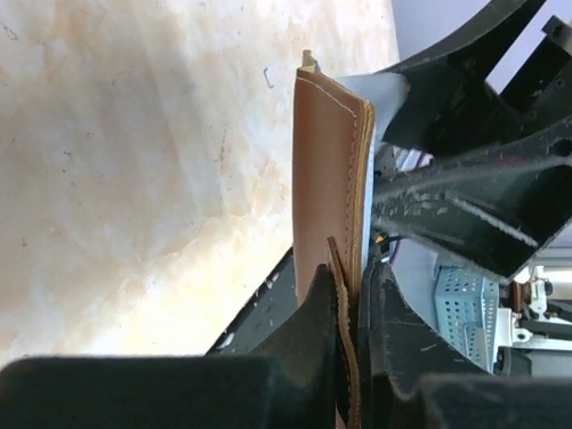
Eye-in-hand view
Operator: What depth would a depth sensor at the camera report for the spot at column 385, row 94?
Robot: 20.5 cm
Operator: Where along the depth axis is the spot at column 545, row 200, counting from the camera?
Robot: 19.1 cm
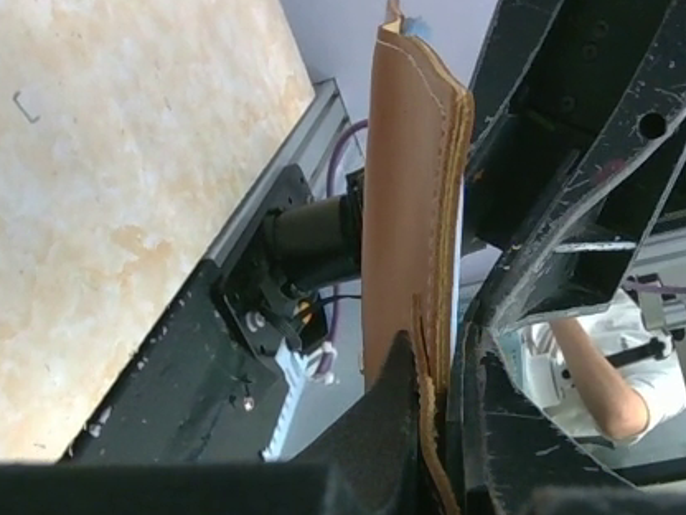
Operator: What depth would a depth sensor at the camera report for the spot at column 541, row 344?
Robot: 138.4 cm
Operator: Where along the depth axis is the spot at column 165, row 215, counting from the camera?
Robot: 42.6 cm
